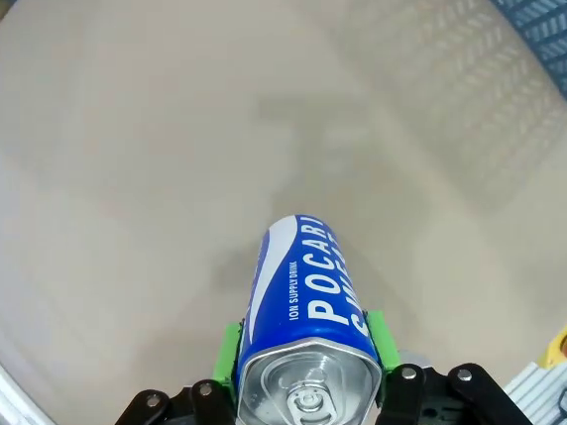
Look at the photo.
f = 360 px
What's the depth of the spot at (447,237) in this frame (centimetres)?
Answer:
Roughly 25.4 cm from the viewpoint.
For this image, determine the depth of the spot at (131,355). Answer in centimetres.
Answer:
Its depth is about 27.0 cm.
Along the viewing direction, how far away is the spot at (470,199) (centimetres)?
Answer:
25.0 cm from the camera.
